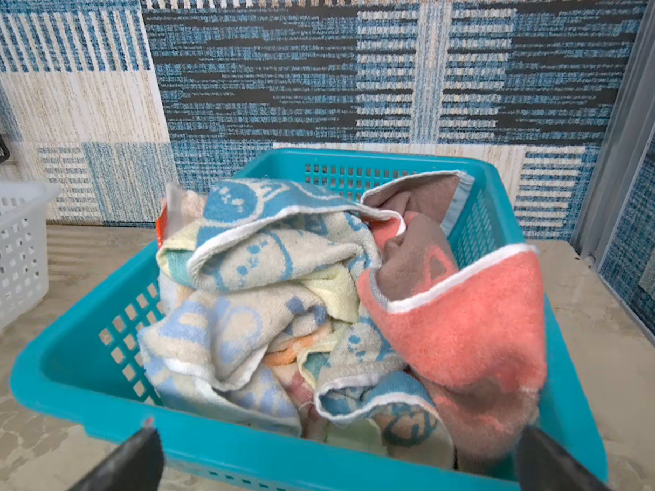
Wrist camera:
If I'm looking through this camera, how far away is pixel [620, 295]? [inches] roughly 17.1 in
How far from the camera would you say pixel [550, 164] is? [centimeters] roughly 45.3 cm
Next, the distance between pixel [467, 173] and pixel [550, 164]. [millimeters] roughly 144 mm
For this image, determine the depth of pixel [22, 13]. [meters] roughly 0.450 m
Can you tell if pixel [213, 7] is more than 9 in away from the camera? yes
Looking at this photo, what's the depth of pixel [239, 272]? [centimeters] roughly 22.2 cm
